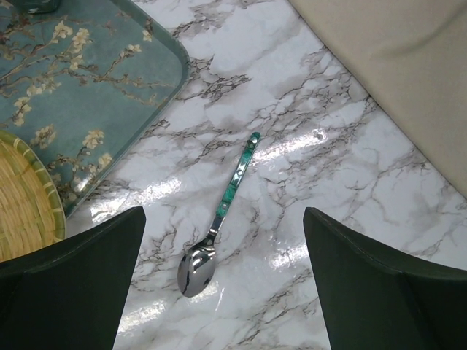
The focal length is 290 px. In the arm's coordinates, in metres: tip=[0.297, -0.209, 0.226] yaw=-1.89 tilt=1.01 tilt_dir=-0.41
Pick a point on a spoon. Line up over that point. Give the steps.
Spoon: pixel (197, 266)
Going straight down, the gripper lands at: (207, 215)
Error right in the image ≈ -0.012 m
Error up in the image ≈ -0.057 m
Image right, in the arm's axes = (cos(yaw), sin(yaw)) = (cos(-1.89), sin(-1.89)) = (-0.314, -0.949)
Image up, in the arm's axes = (-sin(yaw), cos(yaw)) = (0.949, -0.314)
Move = error right · image right + error up · image up = -0.012 · (-0.314, -0.949) + (-0.057) · (0.949, -0.314) = (-0.050, 0.029) m
New position = tip + move = (0.297, -0.209) + (-0.050, 0.029) = (0.247, -0.180) m
Distance to move = √((-0.050)² + 0.029²) = 0.058 m
Already lined up (within 0.02 m)? 0.058 ≥ 0.02, so no
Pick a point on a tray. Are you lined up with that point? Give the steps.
Tray: pixel (91, 71)
Going straight down, the gripper lands at: (207, 215)
Error right in the image ≈ -0.142 m
Error up in the image ≈ 0.175 m
Image right, in the arm's axes = (cos(yaw), sin(yaw)) = (cos(-1.89), sin(-1.89)) = (-0.314, -0.949)
Image up, in the arm's axes = (-sin(yaw), cos(yaw)) = (0.949, -0.314)
Move = error right · image right + error up · image up = -0.142 · (-0.314, -0.949) + 0.175 · (0.949, -0.314) = (0.211, 0.080) m
New position = tip + move = (0.297, -0.209) + (0.211, 0.080) = (0.508, -0.129) m
Distance to move = √(0.211² + 0.080²) = 0.226 m
Lined up (within 0.02 m)? 0.226 ≥ 0.02, so no
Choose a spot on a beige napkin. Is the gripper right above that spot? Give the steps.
Beige napkin: pixel (403, 47)
Going straight down, the gripper lands at: (207, 215)
Error right in the image ≈ 0.281 m
Error up in the image ≈ 0.242 m
Image right, in the arm's axes = (cos(yaw), sin(yaw)) = (cos(-1.89), sin(-1.89)) = (-0.314, -0.949)
Image up, in the arm's axes = (-sin(yaw), cos(yaw)) = (0.949, -0.314)
Move = error right · image right + error up · image up = 0.281 · (-0.314, -0.949) + 0.242 · (0.949, -0.314) = (0.141, -0.343) m
New position = tip + move = (0.297, -0.209) + (0.141, -0.343) = (0.438, -0.552) m
Distance to move = √(0.141² + (-0.343)²) = 0.371 m
Lined up (within 0.02 m)? 0.371 ≥ 0.02, so no
